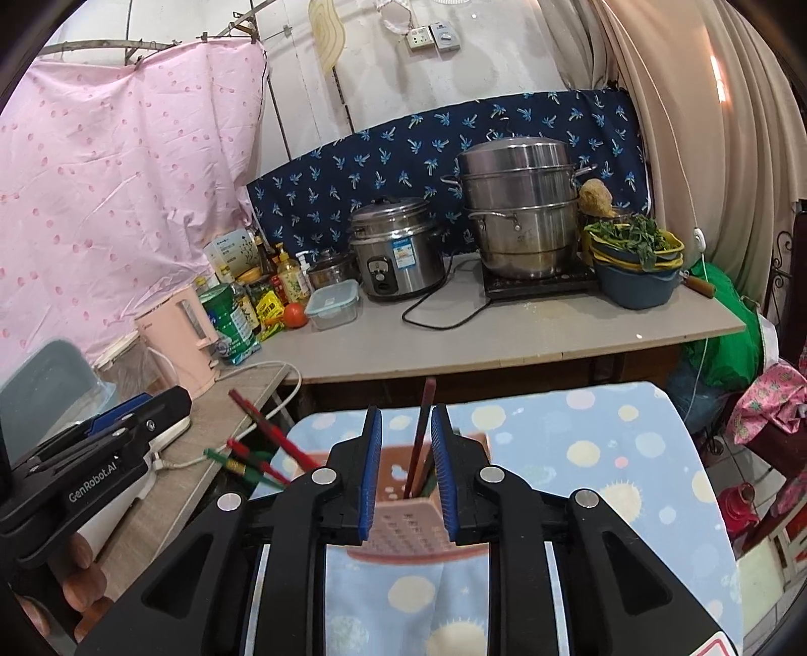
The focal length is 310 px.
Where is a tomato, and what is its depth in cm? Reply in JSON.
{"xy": [295, 317], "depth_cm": 87.0}
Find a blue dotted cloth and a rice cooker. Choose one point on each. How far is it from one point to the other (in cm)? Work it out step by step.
Blue dotted cloth: pixel (618, 440), depth ≈ 34.4 cm
Rice cooker: pixel (393, 235), depth ≈ 76.6 cm
Difference in the image plane ≈ 51.8 cm
Depth difference = 76.6 - 34.4 = 42.2 cm
Straight-line distance = sqrt(difference in the image plane^2 + depth difference^2) = sqrt(51.8^2 + 42.2^2) = 66.8 cm
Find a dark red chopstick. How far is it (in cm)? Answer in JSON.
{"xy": [273, 433], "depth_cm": 27.1}
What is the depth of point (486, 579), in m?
0.250
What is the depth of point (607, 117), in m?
0.637
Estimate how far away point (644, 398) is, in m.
0.385
